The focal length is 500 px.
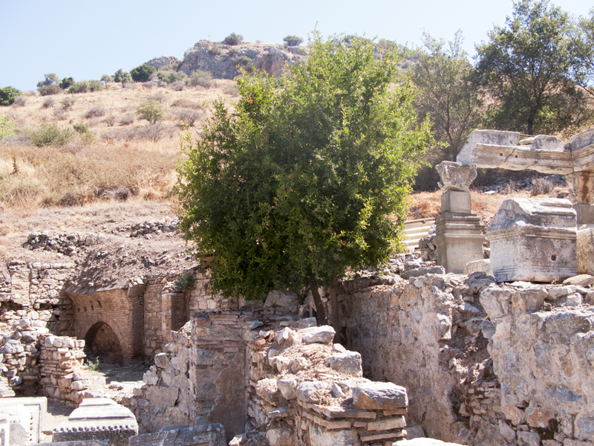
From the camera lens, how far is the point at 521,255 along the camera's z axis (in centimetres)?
561

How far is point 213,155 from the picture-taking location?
28.2 feet

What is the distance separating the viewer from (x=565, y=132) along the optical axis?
20.0m

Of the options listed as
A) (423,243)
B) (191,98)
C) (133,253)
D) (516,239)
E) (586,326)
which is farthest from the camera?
(191,98)

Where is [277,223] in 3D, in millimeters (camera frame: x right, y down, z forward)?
(-311, 6, 7840)

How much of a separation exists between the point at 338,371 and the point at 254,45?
232ft

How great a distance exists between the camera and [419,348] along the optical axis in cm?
616

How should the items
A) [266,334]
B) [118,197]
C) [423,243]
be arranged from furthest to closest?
[118,197], [423,243], [266,334]

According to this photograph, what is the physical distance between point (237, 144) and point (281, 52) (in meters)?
50.5

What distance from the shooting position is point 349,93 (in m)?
8.18

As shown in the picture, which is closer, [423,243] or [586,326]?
[586,326]

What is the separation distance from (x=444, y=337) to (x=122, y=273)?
1245cm

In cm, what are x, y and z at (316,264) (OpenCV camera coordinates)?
(30, 63, 756)

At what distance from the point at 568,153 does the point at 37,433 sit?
1135 centimetres

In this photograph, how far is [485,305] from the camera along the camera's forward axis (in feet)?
15.4

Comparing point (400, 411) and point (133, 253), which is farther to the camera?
point (133, 253)

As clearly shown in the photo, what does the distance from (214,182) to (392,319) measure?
3.68 metres

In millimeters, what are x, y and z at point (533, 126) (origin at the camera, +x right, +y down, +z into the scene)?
(9455, -3844, 19859)

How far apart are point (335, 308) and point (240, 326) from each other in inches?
67.1

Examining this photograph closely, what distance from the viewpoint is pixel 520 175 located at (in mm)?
20047

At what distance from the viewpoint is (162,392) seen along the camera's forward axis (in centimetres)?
913

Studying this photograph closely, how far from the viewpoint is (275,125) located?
7.89 meters
